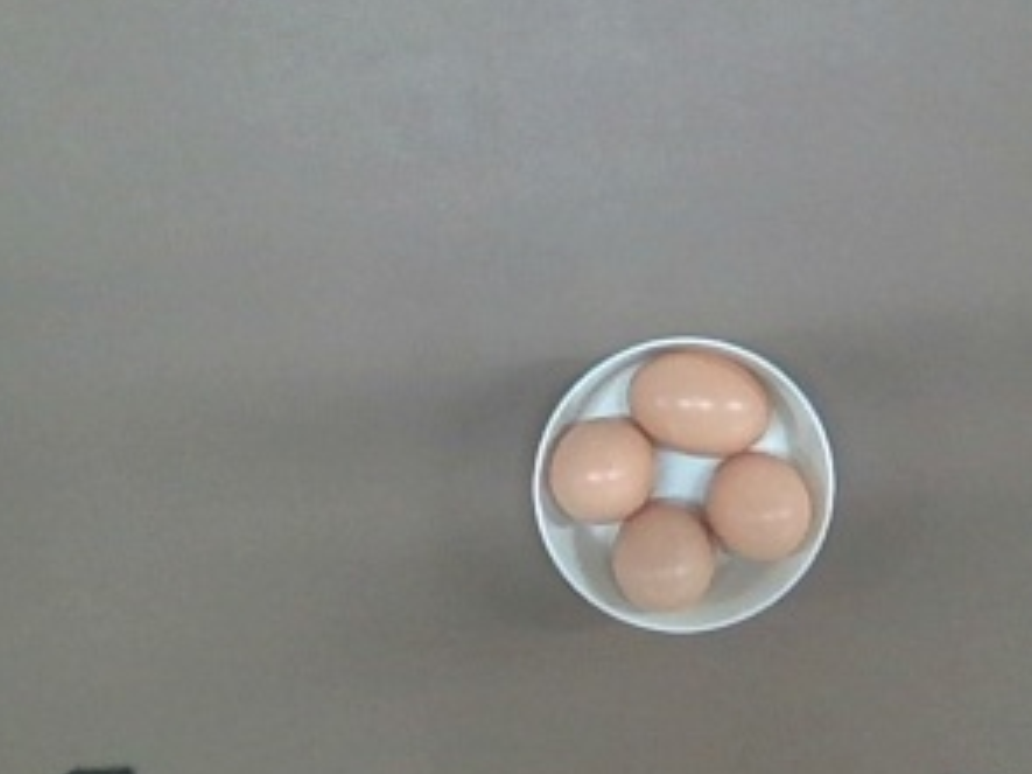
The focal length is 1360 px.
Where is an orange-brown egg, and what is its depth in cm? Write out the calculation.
Pixel: (666, 555)
Edge pixels: (664, 506), (664, 611)
Size in pixels = 611 - 506 = 105 px
Real size ≈ 4.2 cm
Distance from the camera = focal length · real size / size in pixels = 1360 · 4.2 / 105 = 54.4 cm
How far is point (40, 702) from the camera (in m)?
0.589
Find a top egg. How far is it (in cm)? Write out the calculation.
Pixel: (694, 401)
Edge pixels: (631, 404), (767, 404)
Size in pixels = 767 - 631 = 136 px
Real size ≈ 5.4 cm
Distance from the camera = focal length · real size / size in pixels = 1360 · 5.4 / 136 = 54.0 cm
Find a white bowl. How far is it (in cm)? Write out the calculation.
Pixel: (578, 548)
Edge pixels: (578, 379), (789, 590)
Size in pixels = √((789 - 578)² + (590 - 379)²) = 298 px
Real size ≈ 11.9 cm
Distance from the camera = focal length · real size / size in pixels = 1360 · 11.9 / 298 = 54.3 cm
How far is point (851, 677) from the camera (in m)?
0.596
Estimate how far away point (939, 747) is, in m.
0.601
